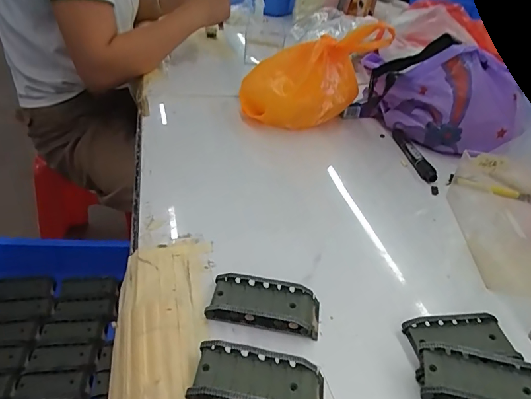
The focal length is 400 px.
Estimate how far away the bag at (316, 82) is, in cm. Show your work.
Edge pixels: (239, 90), (393, 40)
Real span across the line of sight ≈ 25.5 cm
Span in pixels = √((393 - 239)² + (90 - 40)²) = 162 px
Distance from the camera = focal length × real span / span in pixels = 400 × 25.5 / 162 = 63.0 cm
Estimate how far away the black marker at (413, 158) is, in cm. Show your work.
Edge pixels: (392, 131), (435, 181)
Real span across the line of sight ≈ 10.4 cm
Span in pixels = √((435 - 392)² + (181 - 131)²) = 66 px
Distance from the camera = focal length × real span / span in pixels = 400 × 10.4 / 66 = 63.0 cm
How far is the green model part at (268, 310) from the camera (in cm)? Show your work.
Edge pixels: (213, 293), (319, 314)
Real span across the line of sight ≈ 9.7 cm
Span in pixels = √((319 - 213)² + (314 - 293)²) = 108 px
Distance from the camera = focal length × real span / span in pixels = 400 × 9.7 / 108 = 35.9 cm
